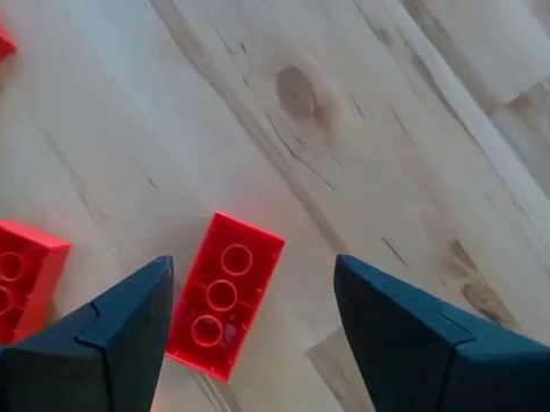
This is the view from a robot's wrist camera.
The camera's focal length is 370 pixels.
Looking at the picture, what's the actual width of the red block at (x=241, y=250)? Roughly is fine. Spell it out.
three centimetres

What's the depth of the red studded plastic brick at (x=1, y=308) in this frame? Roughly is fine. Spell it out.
sixteen centimetres

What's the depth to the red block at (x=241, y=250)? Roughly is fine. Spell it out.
fifteen centimetres

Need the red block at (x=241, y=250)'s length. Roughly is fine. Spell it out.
six centimetres

